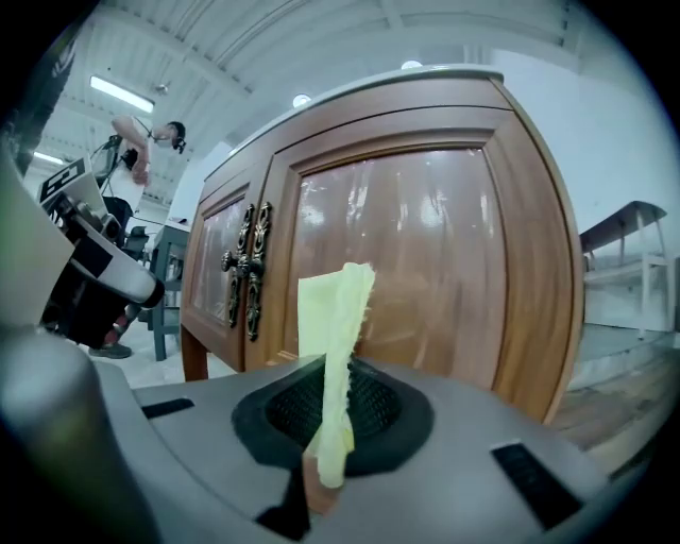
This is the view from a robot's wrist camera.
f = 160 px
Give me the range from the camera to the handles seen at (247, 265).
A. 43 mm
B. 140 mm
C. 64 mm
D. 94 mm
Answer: B. 140 mm
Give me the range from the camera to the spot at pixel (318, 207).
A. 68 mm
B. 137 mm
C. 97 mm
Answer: B. 137 mm
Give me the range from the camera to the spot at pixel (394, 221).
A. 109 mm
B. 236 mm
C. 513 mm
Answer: A. 109 mm
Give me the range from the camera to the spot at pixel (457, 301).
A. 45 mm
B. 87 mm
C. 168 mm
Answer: B. 87 mm
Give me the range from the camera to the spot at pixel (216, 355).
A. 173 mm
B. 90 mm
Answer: A. 173 mm
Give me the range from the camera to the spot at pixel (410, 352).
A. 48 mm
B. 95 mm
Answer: B. 95 mm
